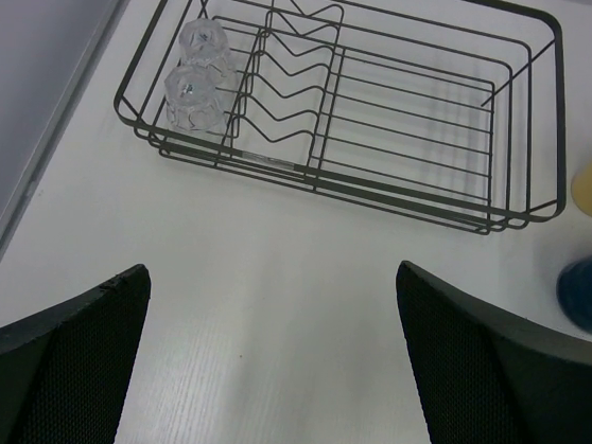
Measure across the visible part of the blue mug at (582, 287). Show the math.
Physical span ≈ 6.9 cm
Endpoints: (582, 260), (582, 327)
Apparent span = 327 − 260 = 67 px
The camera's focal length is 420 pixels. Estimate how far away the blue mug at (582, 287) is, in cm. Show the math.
Distance = focal length × physical span ÷ apparent span = 420 × 6.9 ÷ 67 = 43.3 cm
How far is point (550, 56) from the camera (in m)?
0.564
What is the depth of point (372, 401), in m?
0.390
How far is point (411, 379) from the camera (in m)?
0.399
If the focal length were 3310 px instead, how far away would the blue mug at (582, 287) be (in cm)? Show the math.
Distance = focal length × physical span ÷ apparent span = 3310 × 6.9 ÷ 67 = 340.9 cm
